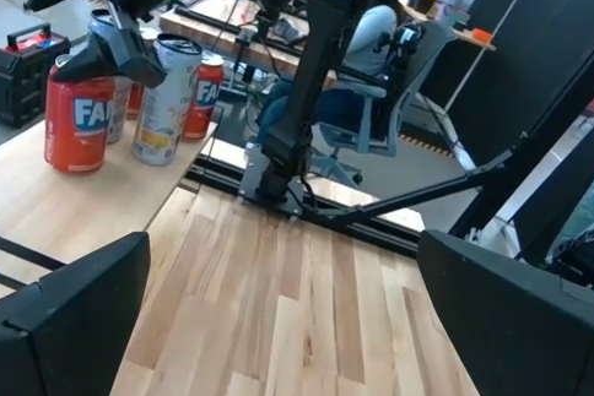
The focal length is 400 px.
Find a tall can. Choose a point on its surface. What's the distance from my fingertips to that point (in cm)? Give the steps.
Where the fingertips would meet: at (288, 250), depth ≈ 11.0 cm
Tall can: at (212, 68), depth ≈ 52.7 cm
Ahead = object depth - fingertip depth = 52.7 - 11.0 = 41.7 cm
Right of the fingertips ≈ -6.1 cm
Down from the fingertips ≈ -16.9 cm
Total distance = sqrt(ahead^2 + right^2 + down^2) = sqrt(41.7^2 + (-6.1)^2 + (-16.9)^2) = 45.4 cm
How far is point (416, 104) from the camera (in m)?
4.83
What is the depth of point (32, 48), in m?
2.01
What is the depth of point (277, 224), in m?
0.74
